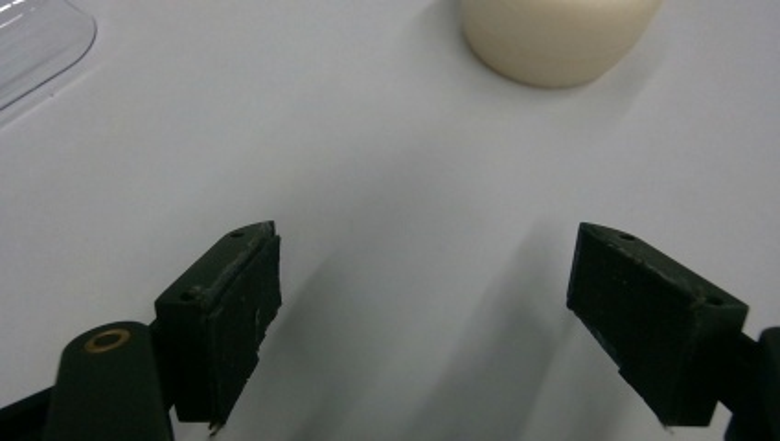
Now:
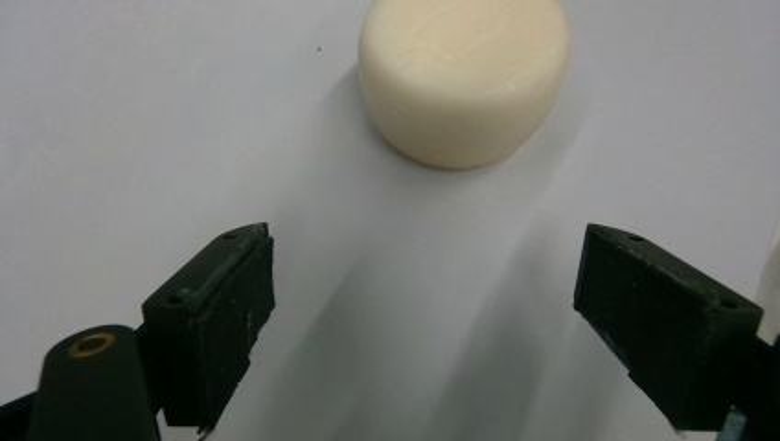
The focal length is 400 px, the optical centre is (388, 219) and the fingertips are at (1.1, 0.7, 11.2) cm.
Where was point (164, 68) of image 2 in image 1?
out of view
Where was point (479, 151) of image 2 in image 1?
[567, 64]
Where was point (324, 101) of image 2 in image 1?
[421, 14]
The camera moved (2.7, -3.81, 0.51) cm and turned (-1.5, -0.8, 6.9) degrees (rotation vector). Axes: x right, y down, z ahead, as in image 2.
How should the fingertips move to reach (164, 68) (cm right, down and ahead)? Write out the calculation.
Same point in image 1: out of view, so can't triangulate
Depth by eye ≈ 16.4 cm
Right of the camera ≈ -9.3 cm
Down from the camera ≈ -6.3 cm
From the fingertips = (right, down, depth) − fingertips = (-9.3, -6.3, 16.4) − (1.1, 0.7, 11.2) = (-10.4, -7.0, 5.2) cm
Is that point where the fingertips would close? no
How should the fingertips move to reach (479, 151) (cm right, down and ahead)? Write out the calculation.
Same point in image 1: (567, 64)
Lens distortion: small
Without the rotation = (567, 64) rotated by (1.5, 0.8, -6.9) degrees = (555, 30)
Disparity in y = 30 − 151 = -121 px
Pixels from centre = 30 − 219 = -189 px
Depth = (focal length × move down − pixels from centre × move ahead) ÷ disparity = (400 × (-3.81) − (-189) × 0.51) ÷ (-121) = (-1524 − (-96.39)) ÷ (-121) = -1427.61 ÷ (-121) = 11.8 cm
Right of the camera = (x − centre x) × depth ÷ focal length = (479 − 388) × 11.8 ÷ 400 = 2.7 cm
Down from the camera = (y − centre y) × depth ÷ focal length = (151 − 219) × 11.8 ÷ 400 = -2.0 cm
From the fingertips = (right, down, depth) − fingertips = (2.7, -2.0, 11.8) − (1.1, 0.7, 11.2) = (1.6, -2.7, 0.6) cm
Is that point where the fingertips would close? no
